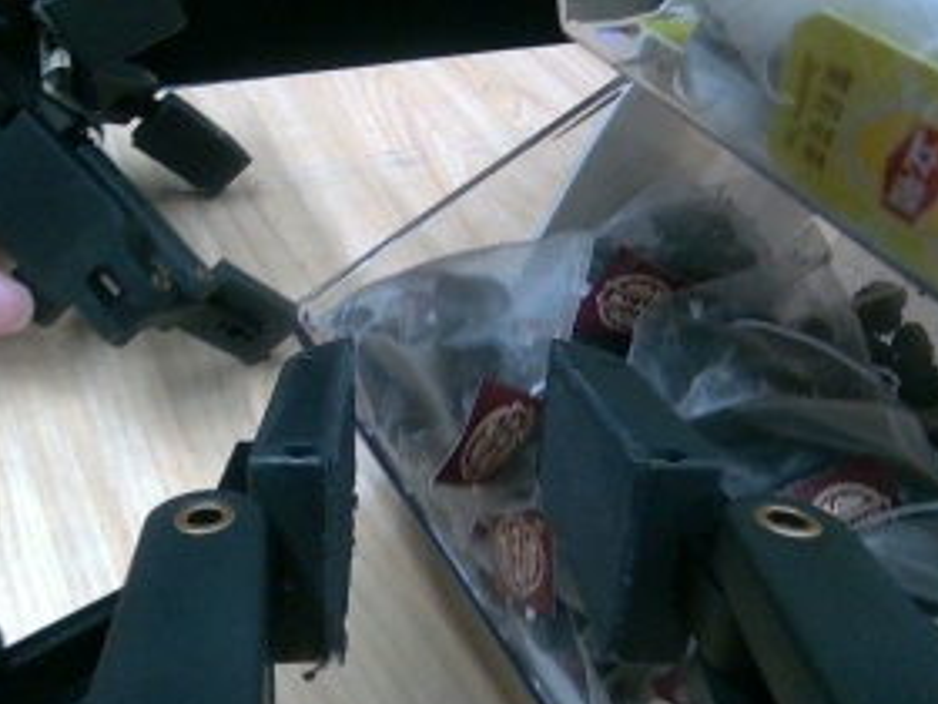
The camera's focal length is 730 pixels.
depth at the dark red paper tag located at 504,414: 14 cm
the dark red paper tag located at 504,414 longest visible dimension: 2 cm
